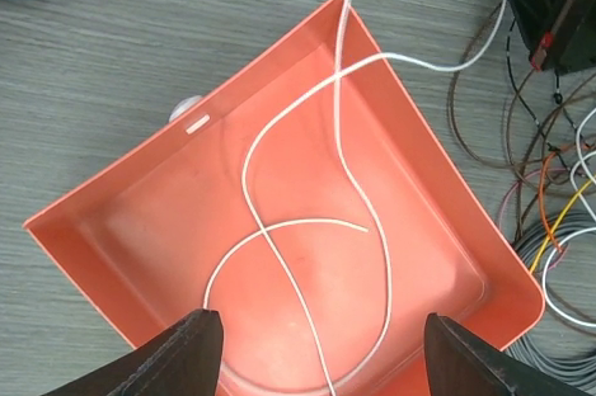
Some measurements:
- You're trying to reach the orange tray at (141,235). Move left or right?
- Left
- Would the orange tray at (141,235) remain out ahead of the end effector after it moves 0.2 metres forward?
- No
